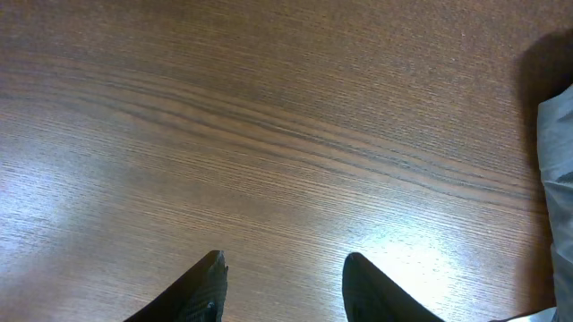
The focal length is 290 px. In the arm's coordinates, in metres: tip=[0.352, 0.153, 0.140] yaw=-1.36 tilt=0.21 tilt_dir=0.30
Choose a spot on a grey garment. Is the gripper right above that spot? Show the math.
Grey garment: pixel (556, 108)
Spot straight below the gripper: (288, 163)
Error right in the picture ≈ 0.183 m
Error up in the picture ≈ 0.047 m
Picture right, in the arm's axes = (cos(yaw), sin(yaw)) = (cos(-1.36), sin(-1.36)) = (0.209, -0.978)
Picture up, in the arm's axes = (-sin(yaw), cos(yaw)) = (0.978, 0.209)
Move = error right * picture right + error up * picture up = 0.183 * (0.209, -0.978) + 0.047 * (0.978, 0.209) = (0.084, -0.169) m
Target = tip + move = (0.352, 0.153) + (0.084, -0.169) = (0.436, -0.016) m
Length of the move = sqrt(0.084^2 + (-0.169)^2) = 0.189 m
Lined up (within 0.02 m)? 0.189 >= 0.02, so no
